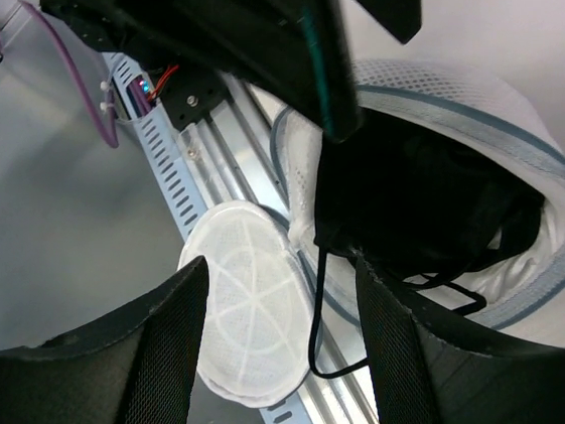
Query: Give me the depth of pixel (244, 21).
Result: Around 0.112 meters.
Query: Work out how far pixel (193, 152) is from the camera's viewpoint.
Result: 0.398 meters or so.
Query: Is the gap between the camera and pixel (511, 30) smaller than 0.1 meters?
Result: no
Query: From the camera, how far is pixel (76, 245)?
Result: The camera is 0.460 meters from pixel (76, 245).
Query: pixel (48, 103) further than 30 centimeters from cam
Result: yes
